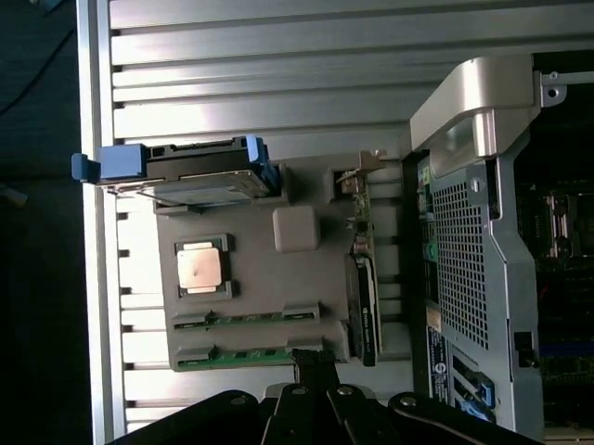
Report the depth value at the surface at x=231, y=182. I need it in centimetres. About 25.5 cm
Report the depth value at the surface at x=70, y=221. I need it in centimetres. About 127.6 cm
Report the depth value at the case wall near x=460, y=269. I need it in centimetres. About 26.9 cm
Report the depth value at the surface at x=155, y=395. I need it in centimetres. About 38.3 cm
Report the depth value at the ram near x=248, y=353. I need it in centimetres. About 36.3 cm
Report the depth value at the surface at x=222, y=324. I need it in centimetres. About 36.0 cm
